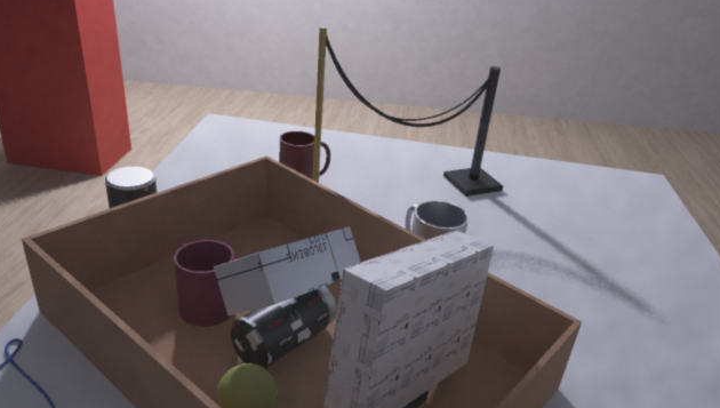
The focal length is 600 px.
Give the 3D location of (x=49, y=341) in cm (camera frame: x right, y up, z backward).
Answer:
(-40.3, -17.9, -81.2)

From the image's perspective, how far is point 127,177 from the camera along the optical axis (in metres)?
0.979

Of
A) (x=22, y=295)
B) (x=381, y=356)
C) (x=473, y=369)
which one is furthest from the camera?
(x=22, y=295)

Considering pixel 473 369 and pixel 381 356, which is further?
pixel 473 369

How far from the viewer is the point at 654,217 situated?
4.059 ft

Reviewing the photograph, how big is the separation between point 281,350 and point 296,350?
57 millimetres

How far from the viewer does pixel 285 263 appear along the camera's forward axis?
0.694 m

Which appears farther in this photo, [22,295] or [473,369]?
[22,295]

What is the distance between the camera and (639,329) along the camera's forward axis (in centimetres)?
91.4

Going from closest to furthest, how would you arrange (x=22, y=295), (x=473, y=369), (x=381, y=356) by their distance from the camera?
(x=381, y=356) < (x=473, y=369) < (x=22, y=295)

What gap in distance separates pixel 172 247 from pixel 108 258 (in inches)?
4.12

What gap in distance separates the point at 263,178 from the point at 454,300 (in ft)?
1.628

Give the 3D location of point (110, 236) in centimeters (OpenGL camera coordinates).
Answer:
(-35.5, -4.6, -88.7)

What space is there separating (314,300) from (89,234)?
328 millimetres

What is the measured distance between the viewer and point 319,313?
80.9 cm

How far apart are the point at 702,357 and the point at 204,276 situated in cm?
73.9

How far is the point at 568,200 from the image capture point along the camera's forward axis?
1273mm

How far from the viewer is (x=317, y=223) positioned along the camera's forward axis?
1021 millimetres

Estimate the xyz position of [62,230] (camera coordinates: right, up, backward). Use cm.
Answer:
(-39.3, -3.5, -82.9)

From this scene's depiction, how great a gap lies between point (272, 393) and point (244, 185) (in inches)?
17.38

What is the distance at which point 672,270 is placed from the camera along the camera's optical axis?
3.502 feet

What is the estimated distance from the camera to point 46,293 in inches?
31.84
